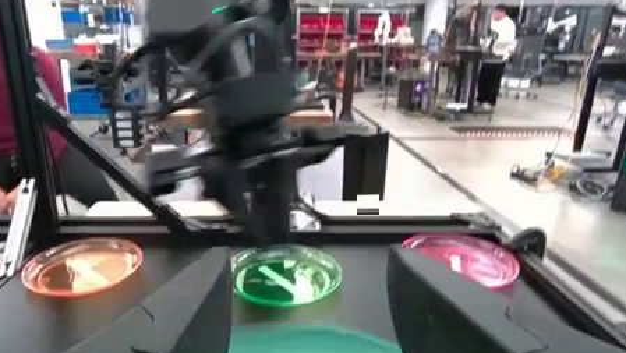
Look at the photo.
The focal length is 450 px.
Is the point at [332, 48] out past 7 ft from the camera? (yes/no) Yes
I want to know how far the point at [491, 250] is from the camera. No need to be exact. ~2 ft
What depth would a depth sensor at the camera report for the point at [372, 190]? No need to be exact. ~9 ft
Is the separation between the point at [534, 207] and the camera under 7 ft? (yes/no) No
What's the camera depth reading for the point at [616, 313]? No need to be exact. ~6 ft
Given the point at [497, 323] and the point at [20, 336], return the one farther from the camera. The point at [20, 336]
